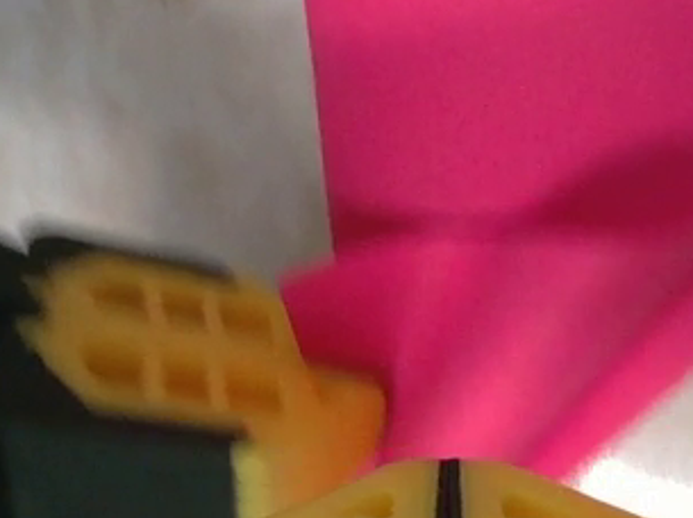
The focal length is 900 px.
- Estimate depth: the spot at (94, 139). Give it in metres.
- 0.258 m
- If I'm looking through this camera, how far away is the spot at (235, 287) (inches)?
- 7.0 in
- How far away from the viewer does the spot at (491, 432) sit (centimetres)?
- 15.6 cm
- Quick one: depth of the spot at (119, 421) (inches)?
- 5.5 in
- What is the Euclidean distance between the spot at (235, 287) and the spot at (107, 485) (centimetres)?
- 4.9 cm
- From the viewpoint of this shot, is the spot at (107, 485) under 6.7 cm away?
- No
